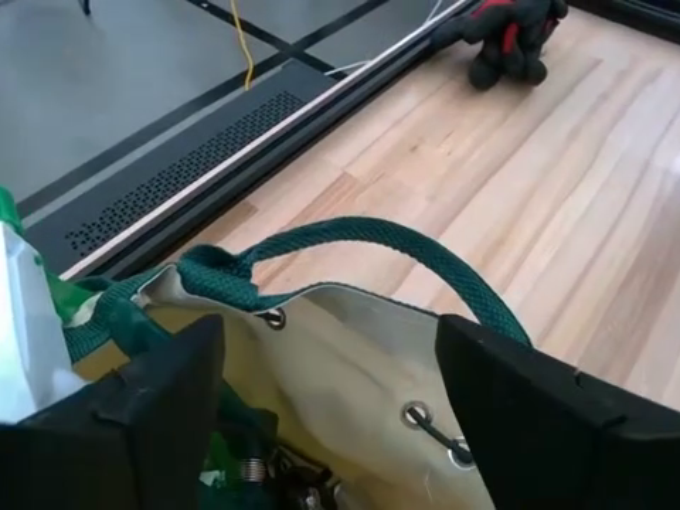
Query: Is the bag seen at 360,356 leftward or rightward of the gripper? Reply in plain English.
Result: To reach the bag seen at 360,356, the hand has to go right.
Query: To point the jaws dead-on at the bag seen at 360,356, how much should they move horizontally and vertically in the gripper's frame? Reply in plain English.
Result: To center the bag seen at 360,356 on the tool axis, the gripper moves 1.1 centimetres right and 2.4 centimetres down.
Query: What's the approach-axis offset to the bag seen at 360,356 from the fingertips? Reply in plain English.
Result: The bag seen at 360,356 lies ahead of the gripper tips, along the gripper axis, by 3.1 centimetres.
